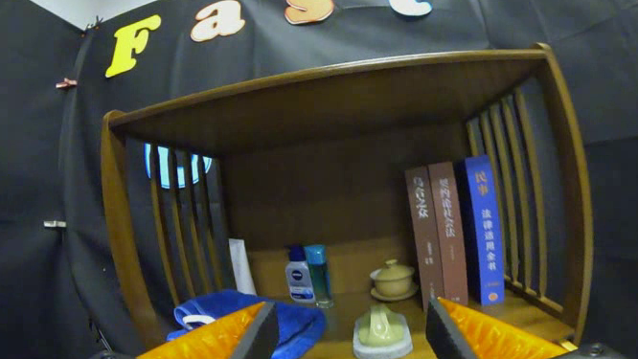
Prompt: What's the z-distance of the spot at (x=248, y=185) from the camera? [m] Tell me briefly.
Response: Approximately 0.651 m.

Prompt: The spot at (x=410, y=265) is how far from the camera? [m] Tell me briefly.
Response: The depth is 0.583 m.

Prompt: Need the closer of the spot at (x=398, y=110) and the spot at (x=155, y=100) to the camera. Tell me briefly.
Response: The spot at (x=398, y=110), by the look of it.

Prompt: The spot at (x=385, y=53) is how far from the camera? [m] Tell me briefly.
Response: That's 0.954 m.

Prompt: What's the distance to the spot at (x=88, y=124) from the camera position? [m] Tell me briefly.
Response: 1.044 m, roughly.

